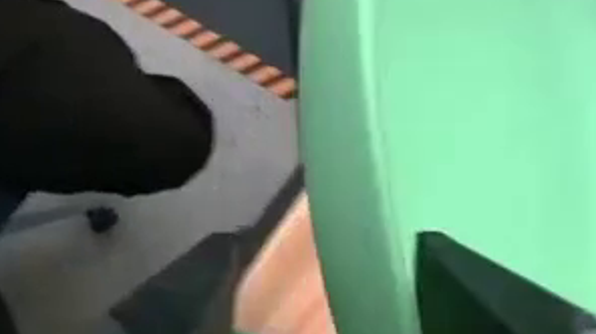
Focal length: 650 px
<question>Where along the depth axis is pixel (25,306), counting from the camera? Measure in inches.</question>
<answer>48.9 inches</answer>
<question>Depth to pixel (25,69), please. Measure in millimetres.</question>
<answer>753 millimetres</answer>
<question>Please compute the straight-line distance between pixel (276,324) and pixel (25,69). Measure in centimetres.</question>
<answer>45.9 centimetres</answer>
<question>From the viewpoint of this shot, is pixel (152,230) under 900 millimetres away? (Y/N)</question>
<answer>N</answer>
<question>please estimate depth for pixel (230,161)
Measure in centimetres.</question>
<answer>150.0 centimetres</answer>
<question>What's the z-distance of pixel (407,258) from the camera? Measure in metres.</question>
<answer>0.097 metres</answer>
